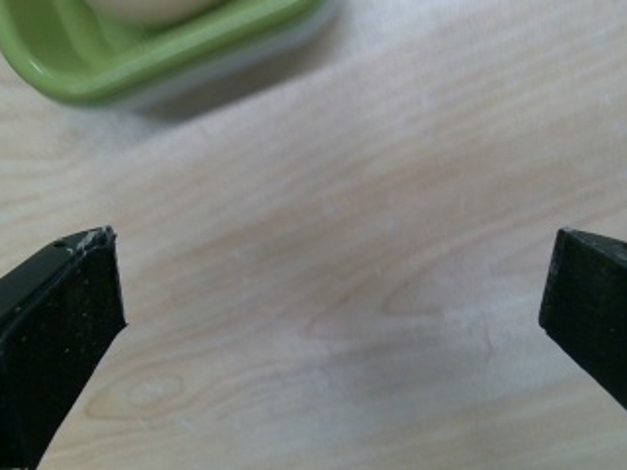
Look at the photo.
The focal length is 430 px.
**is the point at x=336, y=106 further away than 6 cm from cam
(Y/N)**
Y.

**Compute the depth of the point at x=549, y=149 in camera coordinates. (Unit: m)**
0.137 m.

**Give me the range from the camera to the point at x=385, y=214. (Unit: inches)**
5.6 in.

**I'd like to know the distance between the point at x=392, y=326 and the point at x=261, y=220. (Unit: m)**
0.059 m.

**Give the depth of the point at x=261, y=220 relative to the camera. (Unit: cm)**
14.5 cm.

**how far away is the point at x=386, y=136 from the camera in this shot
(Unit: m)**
0.138 m.

